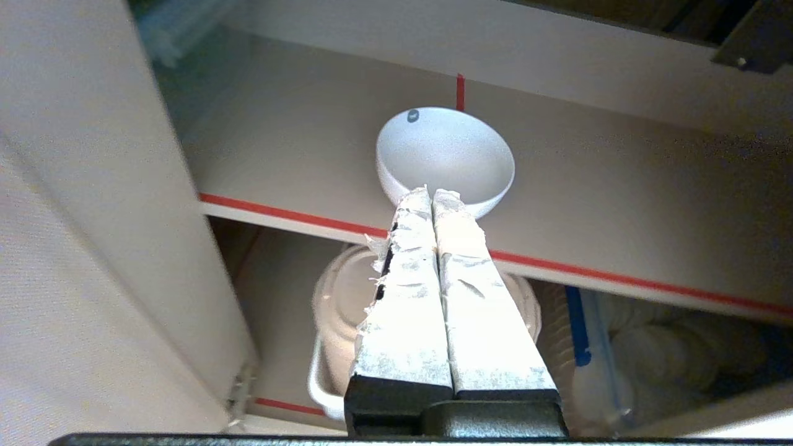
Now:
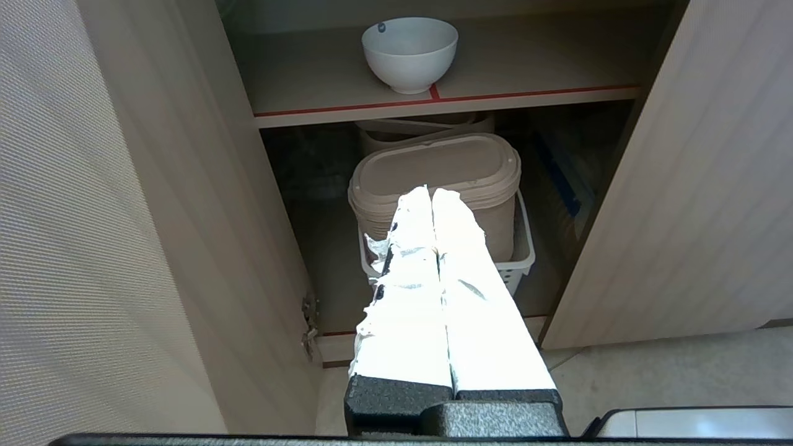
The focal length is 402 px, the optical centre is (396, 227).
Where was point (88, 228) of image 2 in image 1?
out of view
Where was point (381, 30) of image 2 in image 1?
[412, 119]
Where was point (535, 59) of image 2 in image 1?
[601, 203]
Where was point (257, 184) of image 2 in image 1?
[178, 307]
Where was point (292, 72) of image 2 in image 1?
[279, 128]
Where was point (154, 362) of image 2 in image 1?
out of view
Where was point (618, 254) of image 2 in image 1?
out of view
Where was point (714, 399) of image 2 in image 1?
out of view
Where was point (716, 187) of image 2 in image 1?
out of view
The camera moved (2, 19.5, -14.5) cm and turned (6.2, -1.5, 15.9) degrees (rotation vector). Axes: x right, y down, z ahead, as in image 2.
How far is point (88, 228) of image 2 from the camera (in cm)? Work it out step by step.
Match in image 1: out of view, so can't triangulate
Depth by eye ≈ 21.8 cm
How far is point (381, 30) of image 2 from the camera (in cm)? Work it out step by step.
Match in image 1: (412, 119)
Lens distortion: small
With the camera's turn undone = (412, 119) rotated by (-6.2, 1.5, -15.9) degrees = (398, 162)
Shift in y = 162 − 30 = 132 px
Pixels from centre = 162 − 227 = -65 px
Depth = (focal length × move down − pixels from centre × move ahead) / shift = (402 × 19.5 − (-65) × (-14.5)) / 132 = (7839 − 942.5) / 132 = 6896.5 / 132 = 52.2 cm
